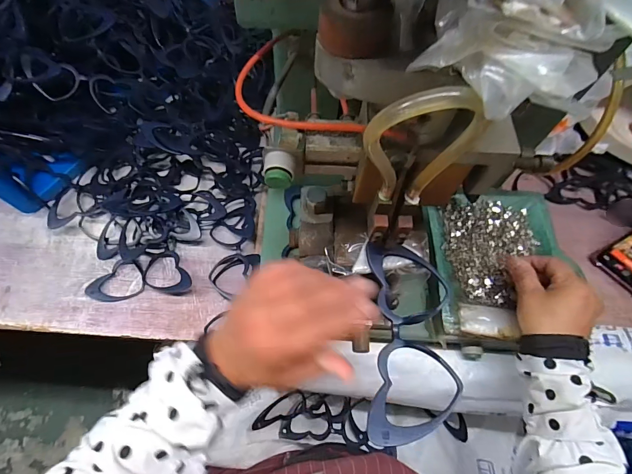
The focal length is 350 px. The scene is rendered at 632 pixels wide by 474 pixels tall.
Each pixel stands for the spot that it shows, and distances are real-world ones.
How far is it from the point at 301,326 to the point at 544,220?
0.380m

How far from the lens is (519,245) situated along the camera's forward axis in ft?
1.484

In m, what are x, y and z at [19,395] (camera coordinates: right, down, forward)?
(-0.949, 0.508, 1.050)

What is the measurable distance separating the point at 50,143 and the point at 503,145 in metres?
0.581

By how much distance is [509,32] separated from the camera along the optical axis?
0.445ft

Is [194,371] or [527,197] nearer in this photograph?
[194,371]

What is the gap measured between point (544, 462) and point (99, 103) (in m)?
0.674

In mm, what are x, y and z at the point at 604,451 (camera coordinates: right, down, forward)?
(237, 178, 317)

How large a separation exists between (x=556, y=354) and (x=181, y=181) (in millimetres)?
514

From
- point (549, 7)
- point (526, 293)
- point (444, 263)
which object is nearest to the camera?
point (549, 7)

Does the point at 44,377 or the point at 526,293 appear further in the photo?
the point at 44,377

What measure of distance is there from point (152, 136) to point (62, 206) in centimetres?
18.0

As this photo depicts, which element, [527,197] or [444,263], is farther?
[527,197]

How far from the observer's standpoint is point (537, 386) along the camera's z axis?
34.9 centimetres

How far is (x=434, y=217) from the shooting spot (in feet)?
1.505

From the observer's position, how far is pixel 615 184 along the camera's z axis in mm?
576

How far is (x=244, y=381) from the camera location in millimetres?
264

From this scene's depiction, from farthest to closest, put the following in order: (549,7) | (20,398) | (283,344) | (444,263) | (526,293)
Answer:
(20,398), (444,263), (526,293), (283,344), (549,7)

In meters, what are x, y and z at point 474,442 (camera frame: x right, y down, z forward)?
(0.248, 0.326, 0.588)

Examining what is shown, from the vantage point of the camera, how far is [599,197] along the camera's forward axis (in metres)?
0.569

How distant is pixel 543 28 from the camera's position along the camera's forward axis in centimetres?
13.3

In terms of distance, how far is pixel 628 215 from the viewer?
0.558m

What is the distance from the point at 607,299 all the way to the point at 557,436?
26.0 centimetres
